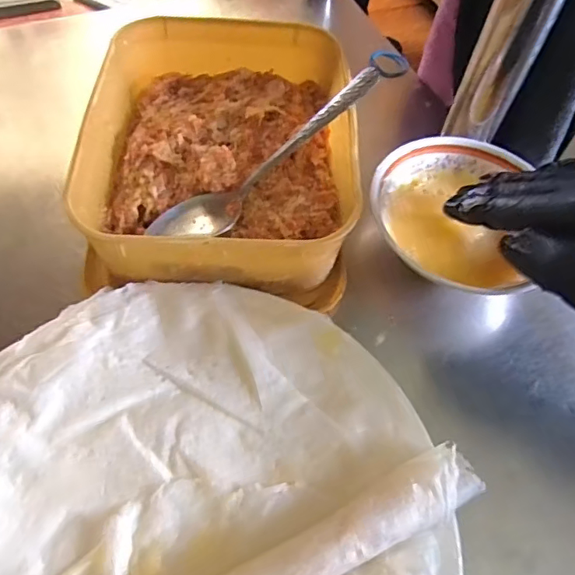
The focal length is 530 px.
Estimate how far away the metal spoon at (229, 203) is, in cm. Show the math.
Opposite edges: (172, 237), (407, 60)
Physical span across the line of sight ≈ 18.3 cm
Apparent span = √((407 - 172)² + (237 - 60)²) = 294 px
Distance = focal length · physical span / apparent span = 530 · 18.3 / 294 = 33.0 cm
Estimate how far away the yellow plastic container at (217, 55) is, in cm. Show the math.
Opposite edges: (66, 178), (361, 178)
Physical span across the line of sight ≈ 19.2 cm
Apparent span = 361 - 66 = 295 px
Distance = focal length · physical span / apparent span = 530 · 19.2 / 295 = 34.5 cm
